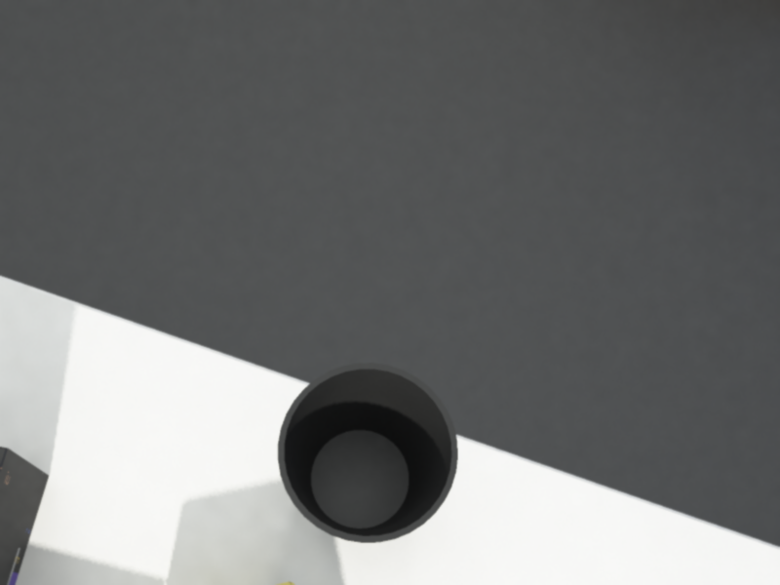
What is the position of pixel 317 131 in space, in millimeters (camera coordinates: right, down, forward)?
(-106, -234, 1370)

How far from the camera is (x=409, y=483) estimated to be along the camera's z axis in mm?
499

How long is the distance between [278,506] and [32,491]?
0.403ft

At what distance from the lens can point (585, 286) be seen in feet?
4.32

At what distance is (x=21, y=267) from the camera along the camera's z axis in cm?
126.0

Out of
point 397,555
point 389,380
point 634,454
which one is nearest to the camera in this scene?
point 389,380

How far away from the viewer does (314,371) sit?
1.24 metres

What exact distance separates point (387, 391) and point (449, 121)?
983mm

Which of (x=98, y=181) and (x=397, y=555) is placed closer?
(x=397, y=555)

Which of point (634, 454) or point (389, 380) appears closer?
point (389, 380)

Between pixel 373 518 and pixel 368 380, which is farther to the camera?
pixel 373 518

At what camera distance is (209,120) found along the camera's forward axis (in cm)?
136.2

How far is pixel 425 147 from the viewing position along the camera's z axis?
4.508ft

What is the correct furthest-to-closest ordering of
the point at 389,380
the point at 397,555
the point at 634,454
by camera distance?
the point at 634,454 > the point at 397,555 > the point at 389,380

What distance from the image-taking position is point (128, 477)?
49.5cm

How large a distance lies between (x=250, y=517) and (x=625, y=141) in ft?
3.48

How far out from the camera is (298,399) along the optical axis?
43.5 cm

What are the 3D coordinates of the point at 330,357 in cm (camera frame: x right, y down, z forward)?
(-8.0, 8.6, 125.0)

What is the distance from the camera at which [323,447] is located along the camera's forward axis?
1.656 ft

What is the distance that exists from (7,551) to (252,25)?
1108 millimetres

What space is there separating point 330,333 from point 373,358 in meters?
0.07

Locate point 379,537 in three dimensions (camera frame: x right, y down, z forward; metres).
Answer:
(-0.005, 0.108, 0.416)

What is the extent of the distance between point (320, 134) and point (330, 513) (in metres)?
0.94
